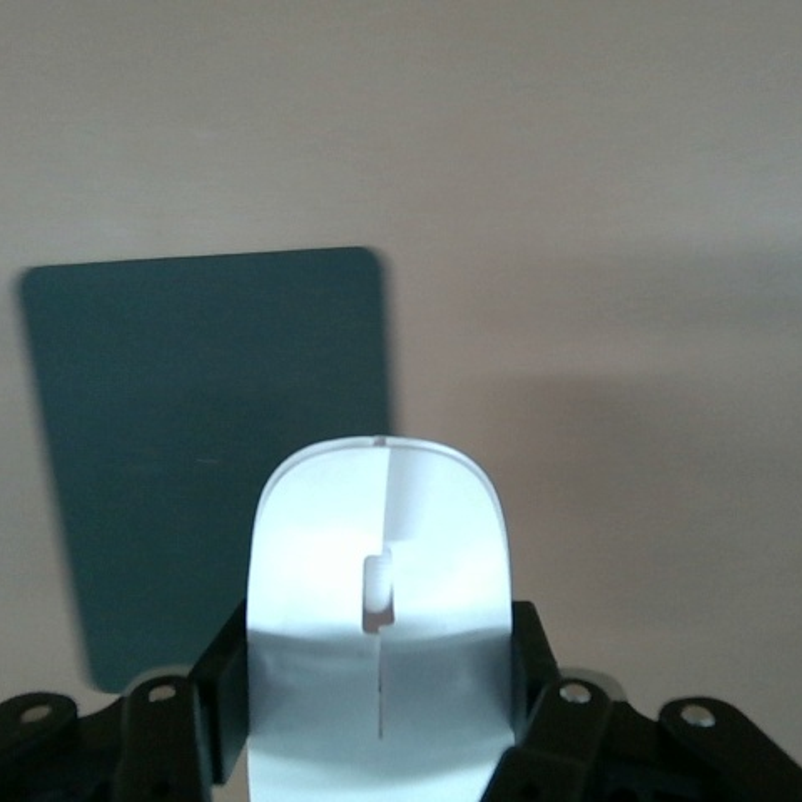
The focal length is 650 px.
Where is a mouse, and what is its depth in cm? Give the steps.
Pixel: (383, 620)
Edges: (248, 619), (510, 619)
Apparent size = 510 - 248 = 262 px
Actual size: about 5.3 cm
Depth = focal length * actual size / apparent size = 650 * 5.3 / 262 = 13.1 cm
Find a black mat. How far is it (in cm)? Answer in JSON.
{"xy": [206, 435], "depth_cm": 28.5}
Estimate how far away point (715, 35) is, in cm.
24.4
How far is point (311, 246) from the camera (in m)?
0.267
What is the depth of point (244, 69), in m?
0.255
